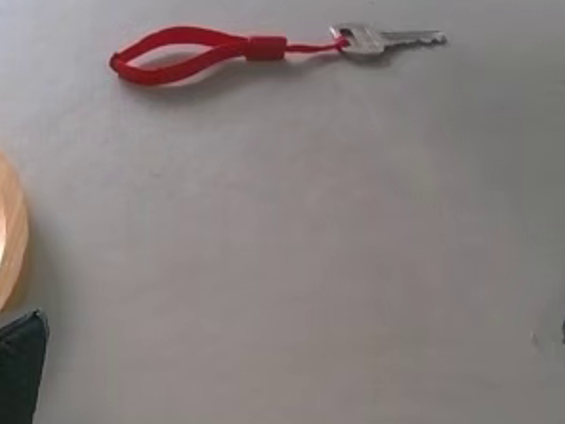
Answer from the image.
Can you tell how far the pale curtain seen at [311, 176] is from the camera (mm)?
Not in this picture

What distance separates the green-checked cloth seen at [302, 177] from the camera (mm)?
No green-checked cloth in this image

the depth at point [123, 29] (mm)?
326

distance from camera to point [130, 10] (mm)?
336

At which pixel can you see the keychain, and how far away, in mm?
[201, 46], 320 millimetres

